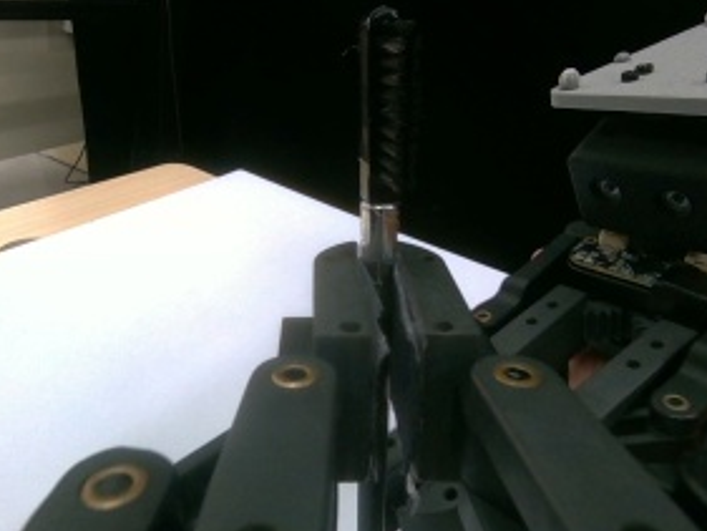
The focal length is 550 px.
Camera distance of pixel (310, 388)? Round it. Reply in plain English.

Pixel (310, 388) sits about 7cm away.

What distance separates pixel (675, 441) from the camera? Round it. Reply in plain English.

I'd say 12cm.

What's the range from the camera to pixel (652, 335)? Round it. Reply in plain English.

It's about 15cm away.

Check whether pixel (13, 230) lies at a greater depth than pixel (323, 127). (Y/N)

N

Could you check which is nearer to the camera, pixel (293, 179) or pixel (642, 413)? Reply in plain English.

Pixel (642, 413) is nearer.

Taking depth into account, what's the distance between pixel (293, 179) and pixel (652, 335)? Round it. Reply in plain English.

Best guess: 124cm.

